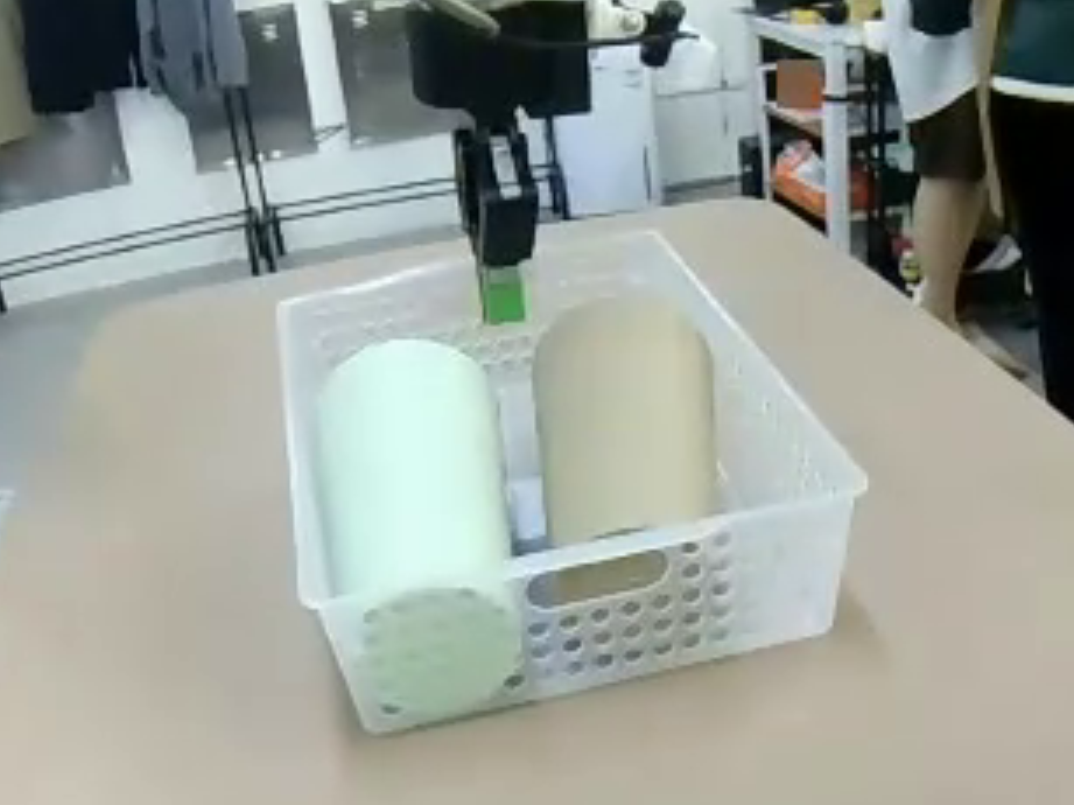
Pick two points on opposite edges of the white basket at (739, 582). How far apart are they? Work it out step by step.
Actual span ≈ 20.9 cm
Edge pixels: (295, 527), (806, 407)
Span in the image = sqrt((806 - 295)^2 + (527 - 407)^2) = 525 px
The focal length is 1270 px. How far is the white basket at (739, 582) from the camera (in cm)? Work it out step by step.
Distance = focal length * actual span / span in the image = 1270 * 20.9 / 525 = 50.6 cm
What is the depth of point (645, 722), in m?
0.47
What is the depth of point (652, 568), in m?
0.45
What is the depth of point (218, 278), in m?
3.84
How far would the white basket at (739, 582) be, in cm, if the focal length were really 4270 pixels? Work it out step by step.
Distance = focal length * actual span / span in the image = 4270 * 20.9 / 525 = 170.0 cm
